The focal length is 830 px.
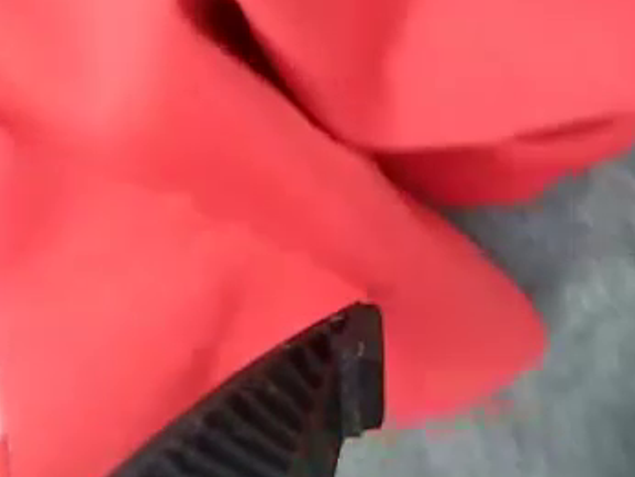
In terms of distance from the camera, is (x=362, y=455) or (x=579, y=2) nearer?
(x=579, y=2)

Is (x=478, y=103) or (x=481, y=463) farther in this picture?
(x=481, y=463)

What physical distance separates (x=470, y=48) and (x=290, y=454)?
0.067 metres

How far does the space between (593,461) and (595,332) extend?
38 millimetres

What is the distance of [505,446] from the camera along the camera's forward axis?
22.2cm

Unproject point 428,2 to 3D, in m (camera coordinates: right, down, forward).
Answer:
(0.017, -0.037, 0.128)

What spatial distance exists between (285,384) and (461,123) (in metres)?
0.049

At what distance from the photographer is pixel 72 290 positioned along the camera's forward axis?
0.164 m

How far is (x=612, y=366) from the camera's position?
8.48 inches

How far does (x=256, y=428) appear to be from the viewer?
0.344 ft

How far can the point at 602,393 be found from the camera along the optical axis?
0.218m

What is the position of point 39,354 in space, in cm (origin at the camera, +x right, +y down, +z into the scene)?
(-5.1, 2.1, 16.5)

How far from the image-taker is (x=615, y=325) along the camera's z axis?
212mm

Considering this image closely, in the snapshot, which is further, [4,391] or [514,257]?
[514,257]

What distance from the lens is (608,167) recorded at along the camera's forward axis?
0.660ft

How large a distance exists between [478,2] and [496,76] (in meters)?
0.012

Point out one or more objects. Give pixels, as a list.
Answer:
- red shirt (261, 32)

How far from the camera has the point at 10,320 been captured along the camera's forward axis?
6.51 inches
